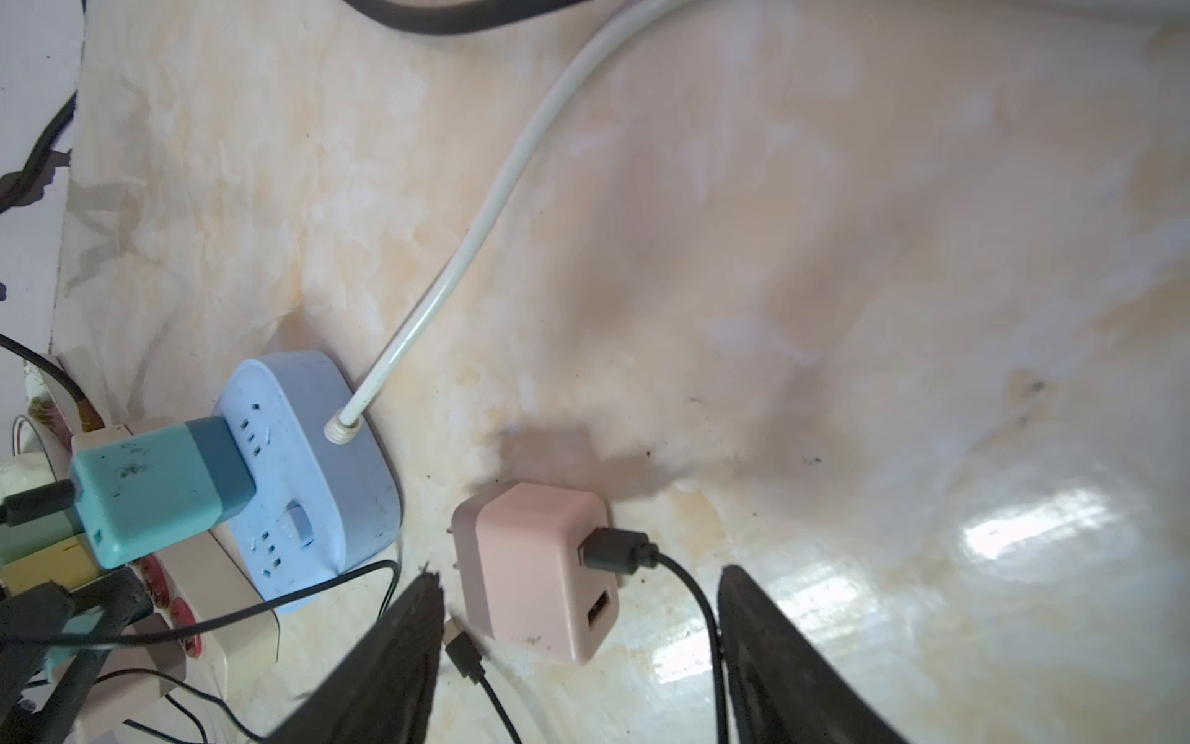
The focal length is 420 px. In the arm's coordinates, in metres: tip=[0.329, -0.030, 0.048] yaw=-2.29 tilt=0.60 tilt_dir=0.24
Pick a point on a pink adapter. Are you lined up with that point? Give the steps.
Pink adapter: at (537, 565)
Where the gripper would land if lowered vertically: (623, 545)
Error right in the picture ≈ -0.023 m
Error up in the picture ≈ -0.010 m
Picture right, in the arm's axes = (cos(yaw), sin(yaw)) = (cos(-2.29), sin(-2.29)) = (-0.659, -0.752)
Picture up, in the arm's axes = (-sin(yaw), cos(yaw)) = (0.752, -0.659)
Move = error right × picture right + error up × picture up = -0.023 × (-0.659, -0.752) + (-0.010) × (0.752, -0.659) = (0.008, 0.024) m
Target = tip + move = (0.329, -0.030) + (0.008, 0.024) = (0.337, -0.006) m
Distance to move = √(0.008² + 0.024²) = 0.025 m
Lined up (within 0.02 m)? 0.025 ≥ 0.02, so no
